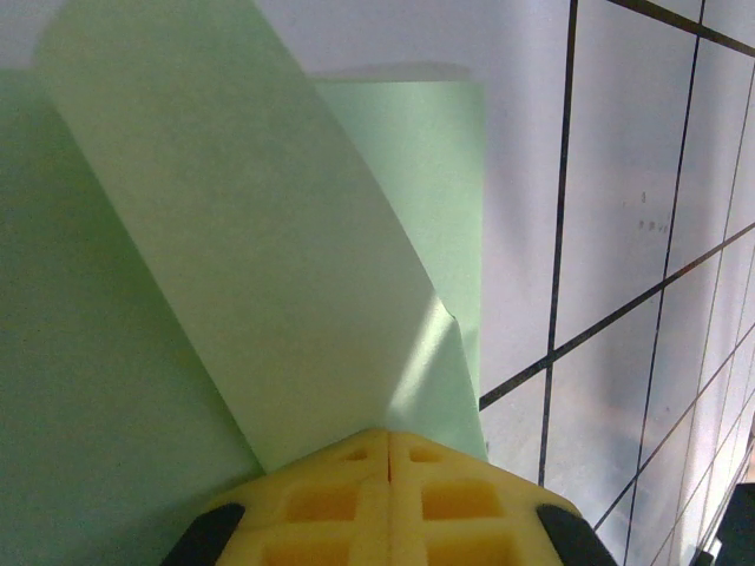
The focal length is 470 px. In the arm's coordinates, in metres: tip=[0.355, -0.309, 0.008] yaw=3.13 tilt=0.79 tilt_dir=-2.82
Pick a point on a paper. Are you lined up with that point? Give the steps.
Paper: at (271, 241)
Going straight down, the gripper lands at: (378, 453)
Error right in the picture ~ -0.023 m
Error up in the picture ~ 0.045 m
Picture right, in the arm's axes = (cos(yaw), sin(yaw)) = (cos(3.13), sin(3.13)) = (-1.000, 0.012)
Picture up, in the arm's axes = (-sin(yaw), cos(yaw)) = (-0.012, -1.000)
Move = error right * picture right + error up * picture up = -0.023 * (-1.000, 0.012) + 0.045 * (-0.012, -1.000) = (0.022, -0.045) m
Goal = tip + move = (0.355, -0.309) + (0.022, -0.045) = (0.377, -0.354) m
Distance to move = sqrt(0.022**2 + (-0.045)**2) = 0.050 m
Lined up (within 0.02 m)? 0.050 >= 0.02, so no
